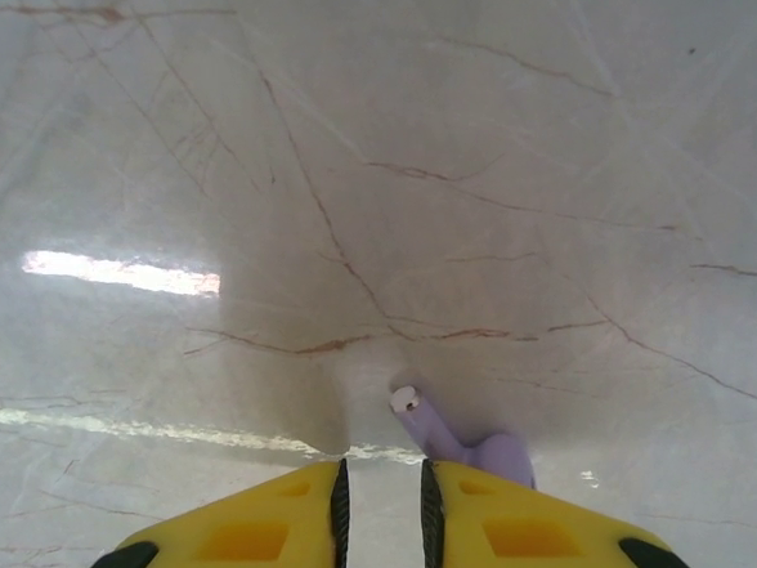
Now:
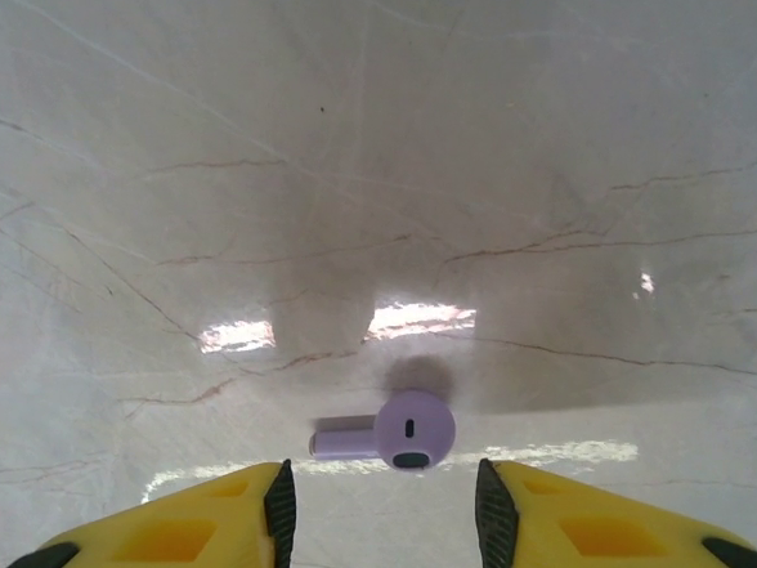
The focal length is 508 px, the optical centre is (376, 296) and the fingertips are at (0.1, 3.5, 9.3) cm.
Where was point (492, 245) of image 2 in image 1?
[742, 263]
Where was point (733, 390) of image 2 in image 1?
out of view
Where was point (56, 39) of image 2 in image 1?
out of view
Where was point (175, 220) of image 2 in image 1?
[430, 115]
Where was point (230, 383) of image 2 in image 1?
[362, 340]
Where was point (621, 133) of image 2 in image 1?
out of view
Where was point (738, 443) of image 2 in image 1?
out of view
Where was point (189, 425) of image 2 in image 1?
[271, 381]
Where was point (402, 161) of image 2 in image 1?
[726, 145]
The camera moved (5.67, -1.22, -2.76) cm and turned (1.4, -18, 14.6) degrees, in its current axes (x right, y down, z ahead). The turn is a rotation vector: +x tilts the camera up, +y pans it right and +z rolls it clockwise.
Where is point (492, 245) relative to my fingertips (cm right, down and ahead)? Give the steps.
In image 1: (742, 263)
Lens distortion: small
Corrected for the turn = (742, 263) rotated by (-1.4, 18, -14.6) degrees = (1034, 117)
Shift in x = 1034 - 492 = 542 px
Pixels from centre = 1034 - 376 = 658 px
Depth = (focal length * move right - pixels from centre * move ahead) / shift = (508 * 5.67 - 658 * (-2.76)) / 542 = (2880.36 - (-1816.08)) / 542 = 4696.44 / 542 = 8.7 cm
Right of the camera = (x - centre x) * depth / focal length = (492 - 376) * 8.7 / 508 = 2.0 cm
Down from the camera = (y - centre y) * depth / focal length = (245 - 296) * 8.7 / 508 = -0.9 cm
From the fingertips = (right, down, depth) - fingertips = (2.0, -0.9, 8.7) - (0.1, 3.5, 9.3) = (1.9, -4.4, -0.6) cm
Is that point where the fingertips would close? no
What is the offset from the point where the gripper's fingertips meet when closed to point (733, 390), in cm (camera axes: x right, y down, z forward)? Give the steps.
In image 1: out of view, so can't triangulate
Depth by eye ~ 9.5 cm
Right of the camera = (x - centre x) * depth / focal length = (733 - 376) * 9.5 / 508 = 6.7 cm
Down from the camera = (y - centre y) * depth / focal length = (390 - 296) * 9.5 / 508 = 1.8 cm
From the fingertips = (right, down, depth) - fingertips = (6.7, 1.8, 9.5) - (0.1, 3.5, 9.3) = (6.6, -1.7, 0.2) cm
Is that point where the fingertips would close? no
